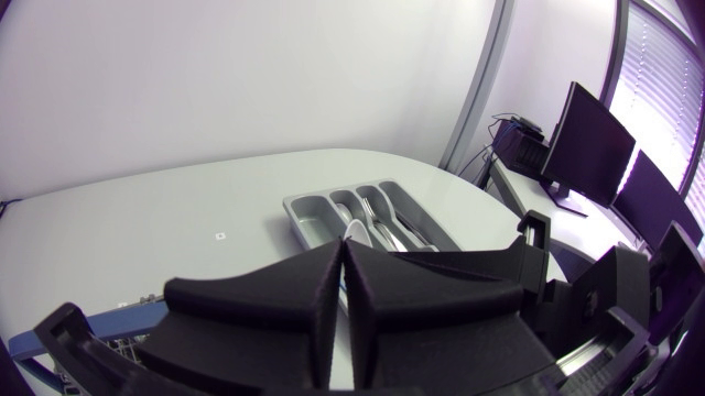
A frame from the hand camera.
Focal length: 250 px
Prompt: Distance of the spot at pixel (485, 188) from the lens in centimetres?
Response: 130.6 centimeters

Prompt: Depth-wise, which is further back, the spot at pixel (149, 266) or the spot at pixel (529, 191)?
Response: the spot at pixel (529, 191)

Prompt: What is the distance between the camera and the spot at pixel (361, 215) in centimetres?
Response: 50.2 centimeters

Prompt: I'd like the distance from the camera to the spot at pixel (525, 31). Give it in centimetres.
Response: 102.7 centimeters

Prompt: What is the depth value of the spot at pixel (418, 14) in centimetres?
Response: 67.8 centimeters

